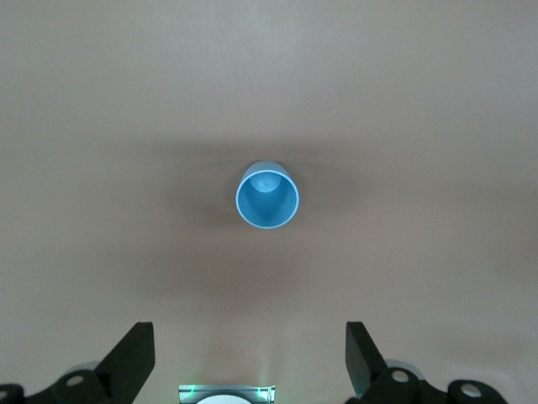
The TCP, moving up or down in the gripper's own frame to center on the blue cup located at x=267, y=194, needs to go 0.05 m up.
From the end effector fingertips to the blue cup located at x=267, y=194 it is 0.35 m.
